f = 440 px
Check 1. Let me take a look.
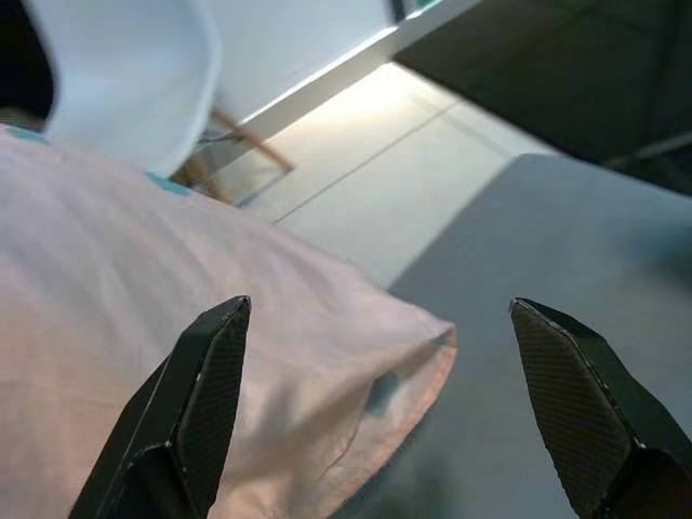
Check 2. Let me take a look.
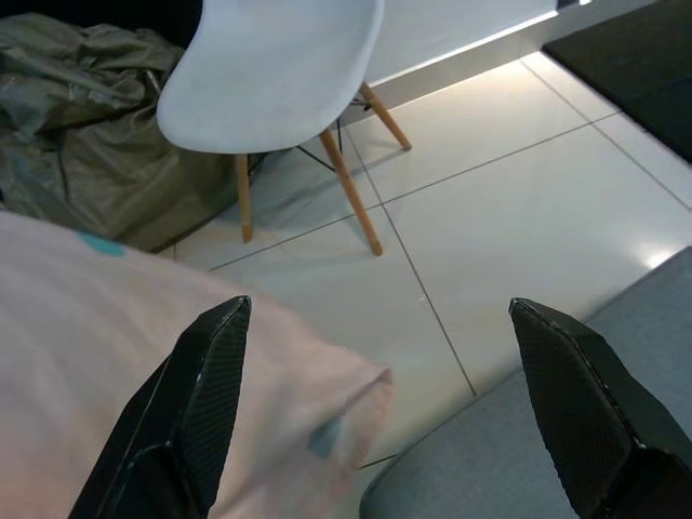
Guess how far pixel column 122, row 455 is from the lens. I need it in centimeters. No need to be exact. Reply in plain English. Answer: Roughly 7 cm.
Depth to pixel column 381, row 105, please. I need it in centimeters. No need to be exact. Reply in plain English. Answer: Somewhere near 102 cm.
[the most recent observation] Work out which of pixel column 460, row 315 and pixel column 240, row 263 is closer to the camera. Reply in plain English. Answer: Pixel column 460, row 315, it seems.
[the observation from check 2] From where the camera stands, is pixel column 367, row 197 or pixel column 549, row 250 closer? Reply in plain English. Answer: The closer one is pixel column 549, row 250.
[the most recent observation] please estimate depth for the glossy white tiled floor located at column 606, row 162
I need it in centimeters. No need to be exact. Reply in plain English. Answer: Estimated at 99 cm.
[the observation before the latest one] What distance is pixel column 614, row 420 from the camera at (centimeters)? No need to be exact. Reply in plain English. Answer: The camera is 7 cm from pixel column 614, row 420.
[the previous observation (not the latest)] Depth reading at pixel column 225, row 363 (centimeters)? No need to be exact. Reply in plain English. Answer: Its depth is about 9 cm.
